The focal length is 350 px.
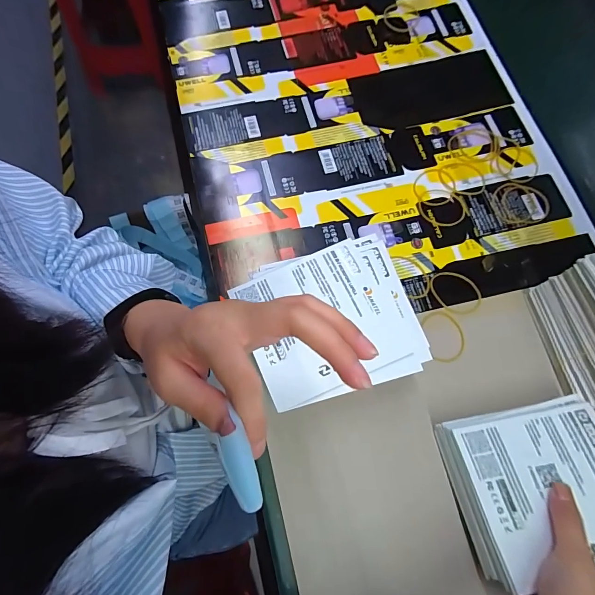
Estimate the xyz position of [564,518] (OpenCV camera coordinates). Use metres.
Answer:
(0.189, 0.159, 0.276)

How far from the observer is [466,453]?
301 mm

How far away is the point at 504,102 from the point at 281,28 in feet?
0.968

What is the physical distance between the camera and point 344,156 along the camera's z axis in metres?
0.418

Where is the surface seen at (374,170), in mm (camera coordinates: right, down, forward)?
(84, -144, 418)

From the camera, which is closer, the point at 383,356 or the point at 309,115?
the point at 383,356

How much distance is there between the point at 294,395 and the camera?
0.928 ft

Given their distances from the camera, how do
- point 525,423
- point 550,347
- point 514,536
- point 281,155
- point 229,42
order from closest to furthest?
1. point 514,536
2. point 525,423
3. point 550,347
4. point 281,155
5. point 229,42

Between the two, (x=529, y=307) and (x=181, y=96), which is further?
(x=181, y=96)

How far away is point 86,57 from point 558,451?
1740 mm

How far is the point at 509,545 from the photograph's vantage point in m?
0.276

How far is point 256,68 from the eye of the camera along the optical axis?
44.8cm

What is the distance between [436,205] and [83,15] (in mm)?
1452

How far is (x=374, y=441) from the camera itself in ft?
1.120

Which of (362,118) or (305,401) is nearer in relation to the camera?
(305,401)

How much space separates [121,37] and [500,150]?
140.6 cm

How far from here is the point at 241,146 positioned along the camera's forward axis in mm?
410

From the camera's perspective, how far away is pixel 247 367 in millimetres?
156

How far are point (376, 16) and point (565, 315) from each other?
0.436 m

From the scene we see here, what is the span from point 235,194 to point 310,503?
32.1 centimetres

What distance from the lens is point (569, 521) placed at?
27.4 cm

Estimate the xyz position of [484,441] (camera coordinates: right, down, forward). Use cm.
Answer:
(14.9, 11.8, 30.5)

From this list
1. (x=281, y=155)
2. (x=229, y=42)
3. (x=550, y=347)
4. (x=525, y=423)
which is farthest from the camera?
(x=229, y=42)
